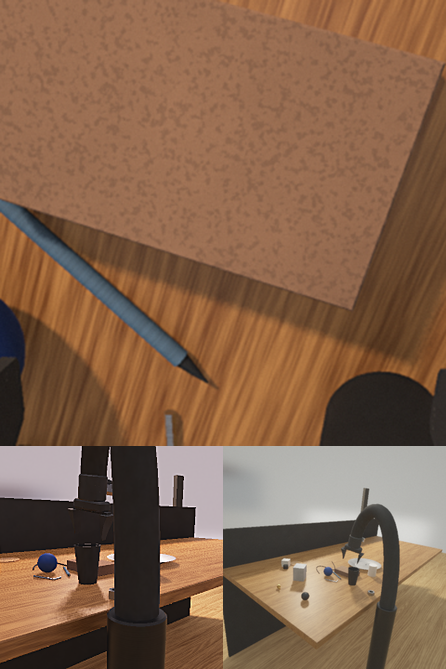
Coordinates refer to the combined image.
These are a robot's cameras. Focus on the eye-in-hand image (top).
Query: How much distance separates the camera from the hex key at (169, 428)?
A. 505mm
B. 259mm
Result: B.
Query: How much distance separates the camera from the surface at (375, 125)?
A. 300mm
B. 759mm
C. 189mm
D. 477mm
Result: C.
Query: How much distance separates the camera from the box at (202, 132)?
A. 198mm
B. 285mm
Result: A.
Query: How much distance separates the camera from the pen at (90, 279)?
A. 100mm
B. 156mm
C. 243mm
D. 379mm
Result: C.
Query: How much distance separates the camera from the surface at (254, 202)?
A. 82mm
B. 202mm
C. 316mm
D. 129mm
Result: B.
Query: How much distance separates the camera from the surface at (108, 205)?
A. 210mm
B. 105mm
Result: A.
